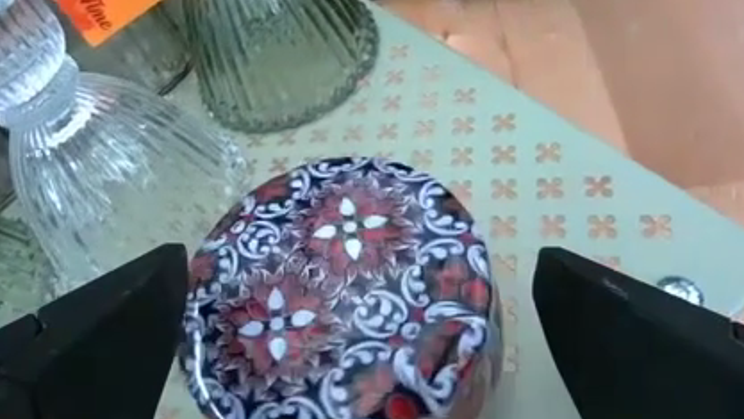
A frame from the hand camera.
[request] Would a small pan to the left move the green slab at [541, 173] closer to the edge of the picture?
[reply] Yes
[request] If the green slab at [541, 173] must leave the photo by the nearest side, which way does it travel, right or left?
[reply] Right
